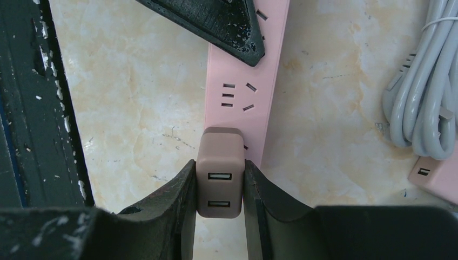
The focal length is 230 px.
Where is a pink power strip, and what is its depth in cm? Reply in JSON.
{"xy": [241, 84], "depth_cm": 14.8}
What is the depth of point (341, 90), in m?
0.19
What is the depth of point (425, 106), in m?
0.15
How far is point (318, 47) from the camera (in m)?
0.19
